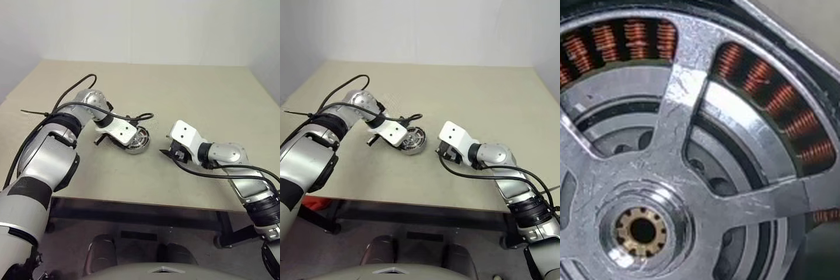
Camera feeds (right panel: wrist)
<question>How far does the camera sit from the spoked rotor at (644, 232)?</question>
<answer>It's roughly 10.6cm from the lens.</answer>
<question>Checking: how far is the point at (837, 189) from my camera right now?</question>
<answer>Close to 9.5cm.</answer>
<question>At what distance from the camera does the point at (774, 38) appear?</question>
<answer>Estimated at 9.9cm.</answer>
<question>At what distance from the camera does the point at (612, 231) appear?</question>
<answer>Maybe 10.6cm.</answer>
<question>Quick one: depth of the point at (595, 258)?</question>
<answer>About 10.8cm.</answer>
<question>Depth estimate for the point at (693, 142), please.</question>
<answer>It's about 10.5cm away.</answer>
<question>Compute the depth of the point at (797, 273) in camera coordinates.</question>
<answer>About 7.4cm from the camera.</answer>
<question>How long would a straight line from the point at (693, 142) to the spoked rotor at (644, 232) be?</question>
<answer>About 1.9cm apart.</answer>
